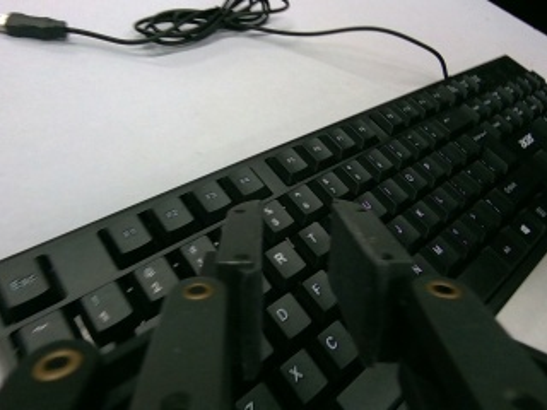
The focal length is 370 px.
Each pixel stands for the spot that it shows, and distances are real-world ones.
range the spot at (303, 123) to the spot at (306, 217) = 3.8 in
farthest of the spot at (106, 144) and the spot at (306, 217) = the spot at (106, 144)
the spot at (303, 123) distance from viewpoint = 9.6 in
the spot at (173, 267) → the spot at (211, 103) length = 5.1 in
